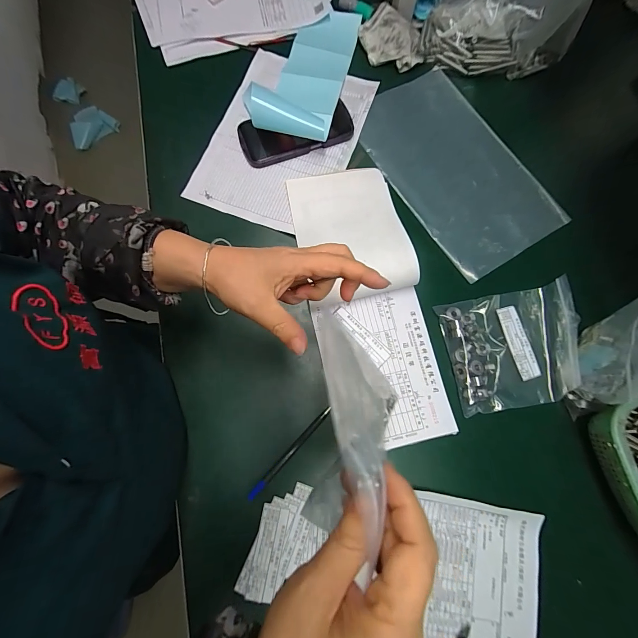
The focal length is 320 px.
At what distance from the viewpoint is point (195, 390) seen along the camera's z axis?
1.398ft

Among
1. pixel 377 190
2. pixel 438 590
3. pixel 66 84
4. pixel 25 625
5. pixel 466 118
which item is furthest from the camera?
pixel 66 84

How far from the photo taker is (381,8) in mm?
527

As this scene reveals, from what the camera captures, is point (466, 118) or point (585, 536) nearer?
point (585, 536)

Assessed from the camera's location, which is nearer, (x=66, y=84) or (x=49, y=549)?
(x=49, y=549)

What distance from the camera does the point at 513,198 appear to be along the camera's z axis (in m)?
0.478

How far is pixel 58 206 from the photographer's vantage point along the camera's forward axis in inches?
9.84

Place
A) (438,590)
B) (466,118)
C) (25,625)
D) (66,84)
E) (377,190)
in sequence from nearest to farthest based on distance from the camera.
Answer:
(25,625) → (438,590) → (377,190) → (466,118) → (66,84)

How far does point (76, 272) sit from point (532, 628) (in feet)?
1.920

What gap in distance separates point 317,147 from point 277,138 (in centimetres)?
6.1

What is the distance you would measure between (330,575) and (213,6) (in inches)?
31.25

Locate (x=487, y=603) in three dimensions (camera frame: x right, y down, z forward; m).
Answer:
(0.189, 0.319, 0.360)

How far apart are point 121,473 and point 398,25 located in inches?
27.77

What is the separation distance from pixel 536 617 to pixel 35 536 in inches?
19.23

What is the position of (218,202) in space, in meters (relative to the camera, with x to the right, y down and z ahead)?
(-0.147, -0.170, 0.467)

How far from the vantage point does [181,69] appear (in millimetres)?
530

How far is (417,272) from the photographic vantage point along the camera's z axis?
0.412 metres

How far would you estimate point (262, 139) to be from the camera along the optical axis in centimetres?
48.2

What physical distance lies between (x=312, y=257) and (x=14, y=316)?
0.598 ft

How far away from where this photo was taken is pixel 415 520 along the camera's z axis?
0.474 ft

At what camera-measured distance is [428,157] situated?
19.40 inches

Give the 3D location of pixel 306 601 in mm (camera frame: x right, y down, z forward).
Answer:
(-6, 122, 138)

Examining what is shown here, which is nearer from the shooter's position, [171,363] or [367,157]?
[171,363]
